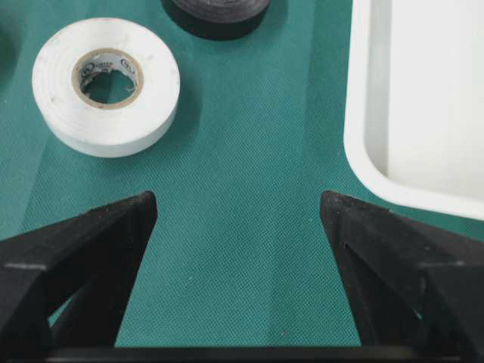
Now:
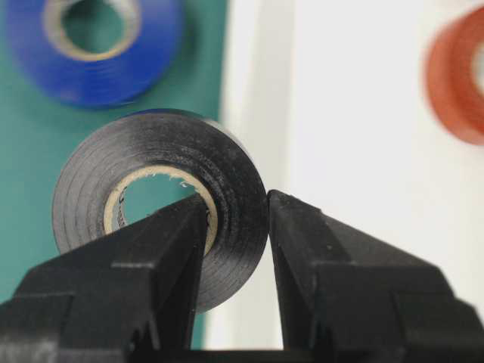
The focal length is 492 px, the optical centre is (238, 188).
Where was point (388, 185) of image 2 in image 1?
[471, 18]
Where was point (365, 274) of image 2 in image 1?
on the gripper
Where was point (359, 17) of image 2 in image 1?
out of view
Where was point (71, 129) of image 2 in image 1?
out of view
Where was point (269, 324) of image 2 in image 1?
[380, 92]
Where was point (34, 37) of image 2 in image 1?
out of view
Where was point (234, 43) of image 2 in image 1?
out of view
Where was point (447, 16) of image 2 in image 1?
out of view
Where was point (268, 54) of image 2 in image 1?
out of view
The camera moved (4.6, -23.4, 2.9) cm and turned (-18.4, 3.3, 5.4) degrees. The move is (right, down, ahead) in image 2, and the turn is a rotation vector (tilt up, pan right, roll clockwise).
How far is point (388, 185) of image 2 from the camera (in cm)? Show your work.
Same point in image 1: (471, 18)
Lens distortion: small
With the camera's turn undone = (471, 18) rotated by (18.4, -3.3, -5.4) degrees = (451, -206)
Shift in y = -206 − 185 = -391 px
Pixels from centre = -206 − 188 = -394 px
Depth = (focal length × move down − pixels from centre × move ahead) / shift = (492 × (-23.4) − (-394) × 2.9) / (-391) = (-11512.8 − (-1142.6)) / (-391) = -10370.2 / (-391) = 26.5 cm
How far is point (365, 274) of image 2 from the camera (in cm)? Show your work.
Same point in image 1: it moves with the camera, so can't triangulate
Depth ≈ 8.2 cm
